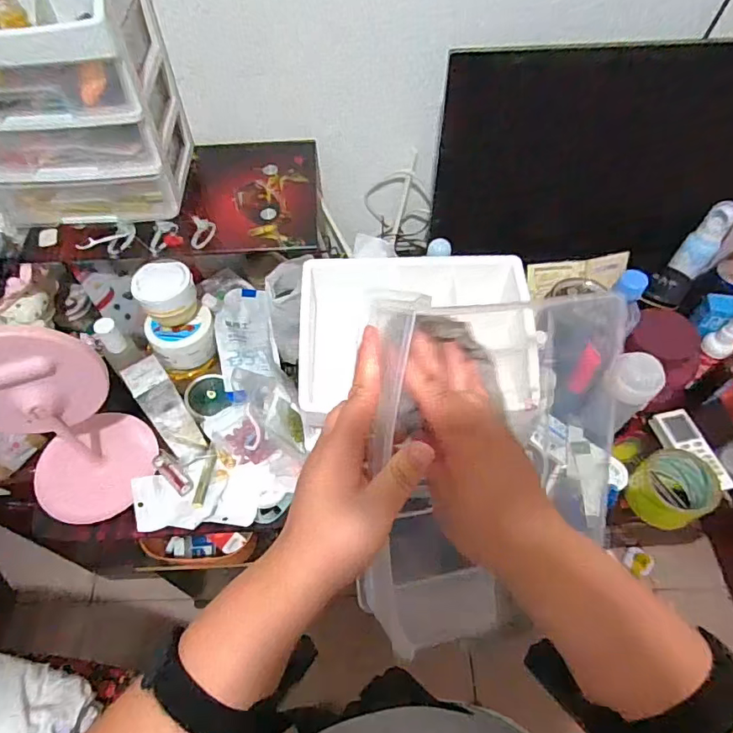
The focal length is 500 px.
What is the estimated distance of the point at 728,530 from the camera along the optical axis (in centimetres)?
132.8

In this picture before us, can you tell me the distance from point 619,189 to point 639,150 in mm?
66

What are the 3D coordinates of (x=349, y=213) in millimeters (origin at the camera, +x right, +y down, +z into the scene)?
(-37, -262, 908)

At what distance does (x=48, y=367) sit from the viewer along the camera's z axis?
0.551m

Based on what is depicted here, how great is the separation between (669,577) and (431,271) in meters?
1.189

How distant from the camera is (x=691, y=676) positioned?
245 millimetres

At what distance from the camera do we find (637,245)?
947 mm

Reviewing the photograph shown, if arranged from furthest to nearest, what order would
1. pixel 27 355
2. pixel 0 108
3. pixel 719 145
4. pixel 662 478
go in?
pixel 719 145 > pixel 662 478 > pixel 0 108 > pixel 27 355

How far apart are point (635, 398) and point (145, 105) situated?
0.695 meters

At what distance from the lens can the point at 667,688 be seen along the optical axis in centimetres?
24.3

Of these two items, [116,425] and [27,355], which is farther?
[116,425]

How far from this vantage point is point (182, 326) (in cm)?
71.7

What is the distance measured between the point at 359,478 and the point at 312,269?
32.6cm

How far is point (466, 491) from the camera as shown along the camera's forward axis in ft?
0.937

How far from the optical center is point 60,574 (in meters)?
1.226

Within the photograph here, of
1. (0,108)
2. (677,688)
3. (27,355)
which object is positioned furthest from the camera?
(0,108)

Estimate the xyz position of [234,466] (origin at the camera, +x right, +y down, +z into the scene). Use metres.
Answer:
(-0.183, 0.140, 0.663)

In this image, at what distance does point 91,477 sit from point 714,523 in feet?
4.950

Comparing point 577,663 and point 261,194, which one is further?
point 261,194

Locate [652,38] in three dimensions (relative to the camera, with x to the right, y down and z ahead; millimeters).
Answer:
(393, -450, 774)

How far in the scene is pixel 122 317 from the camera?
2.464 feet

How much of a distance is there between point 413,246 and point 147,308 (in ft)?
1.606

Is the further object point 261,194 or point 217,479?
point 261,194
